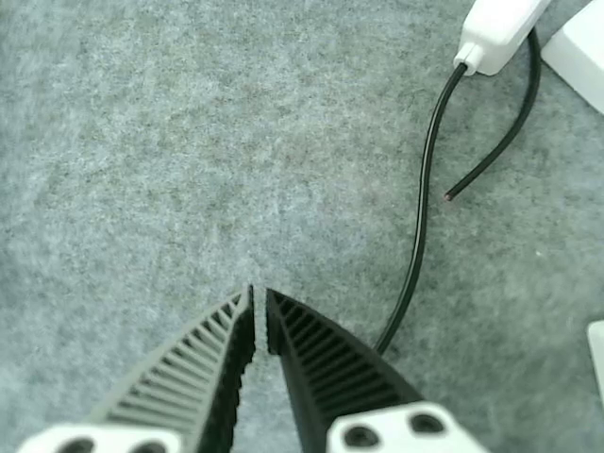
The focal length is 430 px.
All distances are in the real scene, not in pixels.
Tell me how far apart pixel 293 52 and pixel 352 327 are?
112mm

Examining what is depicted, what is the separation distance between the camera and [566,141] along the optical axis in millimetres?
165

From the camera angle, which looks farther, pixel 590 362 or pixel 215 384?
pixel 590 362

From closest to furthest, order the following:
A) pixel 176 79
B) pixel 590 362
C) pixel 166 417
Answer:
pixel 166 417, pixel 590 362, pixel 176 79

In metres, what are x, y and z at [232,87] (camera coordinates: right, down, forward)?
(-0.024, -0.054, 0.174)

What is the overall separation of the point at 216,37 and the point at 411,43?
80 millimetres

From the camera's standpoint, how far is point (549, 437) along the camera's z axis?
145 millimetres

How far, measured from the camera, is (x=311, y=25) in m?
0.180

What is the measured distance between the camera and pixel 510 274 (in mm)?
156

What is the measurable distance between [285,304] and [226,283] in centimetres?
4.6

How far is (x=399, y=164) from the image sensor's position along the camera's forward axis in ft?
0.544

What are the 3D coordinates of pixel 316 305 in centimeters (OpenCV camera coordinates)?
(0.9, 3.1, 15.6)

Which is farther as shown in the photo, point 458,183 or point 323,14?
point 323,14

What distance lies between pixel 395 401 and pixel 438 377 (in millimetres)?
78

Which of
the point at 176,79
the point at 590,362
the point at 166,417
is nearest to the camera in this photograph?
the point at 166,417

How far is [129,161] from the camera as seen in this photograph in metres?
0.169

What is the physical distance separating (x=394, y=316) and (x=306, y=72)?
0.102 m

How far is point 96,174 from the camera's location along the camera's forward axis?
169 mm

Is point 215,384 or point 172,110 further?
point 172,110

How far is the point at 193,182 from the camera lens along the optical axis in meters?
0.167

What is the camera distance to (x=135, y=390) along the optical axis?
84 millimetres

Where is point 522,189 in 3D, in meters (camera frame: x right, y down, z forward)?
(0.086, -0.012, 0.162)

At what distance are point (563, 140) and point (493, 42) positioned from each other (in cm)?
4.8
